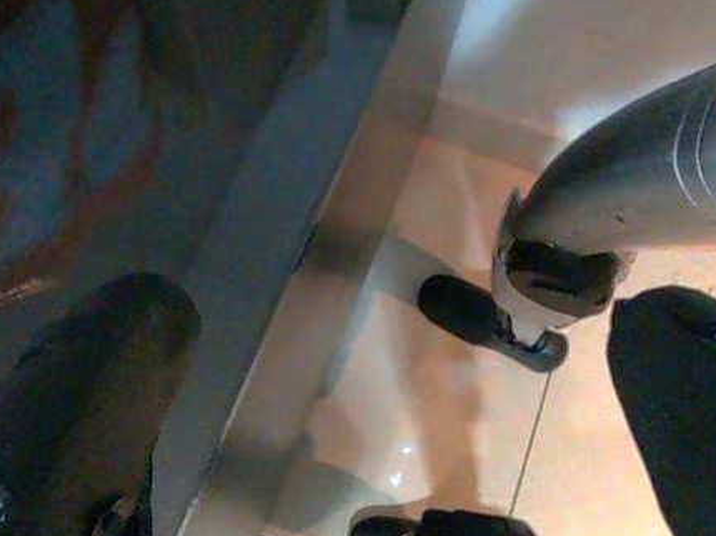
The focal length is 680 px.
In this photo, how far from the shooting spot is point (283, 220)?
0.259m

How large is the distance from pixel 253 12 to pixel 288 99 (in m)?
0.042

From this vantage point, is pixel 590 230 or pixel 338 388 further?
pixel 338 388

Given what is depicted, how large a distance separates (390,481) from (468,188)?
13.87 inches

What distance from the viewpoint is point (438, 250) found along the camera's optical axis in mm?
797

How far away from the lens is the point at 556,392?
764 millimetres

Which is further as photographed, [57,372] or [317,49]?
[317,49]

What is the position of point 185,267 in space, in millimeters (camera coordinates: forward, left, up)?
(250, 64, 0)

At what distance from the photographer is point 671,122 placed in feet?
1.076

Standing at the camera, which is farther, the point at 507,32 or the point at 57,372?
the point at 507,32

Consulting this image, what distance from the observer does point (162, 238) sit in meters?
0.252

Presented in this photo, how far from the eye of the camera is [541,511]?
28.72 inches

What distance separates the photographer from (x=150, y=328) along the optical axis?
8.4cm

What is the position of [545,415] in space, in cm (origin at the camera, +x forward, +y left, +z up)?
(75.7, -20.7, -16.4)

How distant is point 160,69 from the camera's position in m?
0.267

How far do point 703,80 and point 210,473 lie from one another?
281 millimetres

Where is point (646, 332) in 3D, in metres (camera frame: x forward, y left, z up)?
(0.094, -0.040, -0.009)

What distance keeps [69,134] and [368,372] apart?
53.6 centimetres

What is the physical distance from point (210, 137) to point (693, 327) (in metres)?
0.210

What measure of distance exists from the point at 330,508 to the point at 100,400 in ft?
2.248

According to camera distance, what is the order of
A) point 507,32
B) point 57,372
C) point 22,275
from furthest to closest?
point 507,32 → point 22,275 → point 57,372

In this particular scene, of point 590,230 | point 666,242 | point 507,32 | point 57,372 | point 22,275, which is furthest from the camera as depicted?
point 507,32

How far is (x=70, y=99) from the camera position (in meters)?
0.262
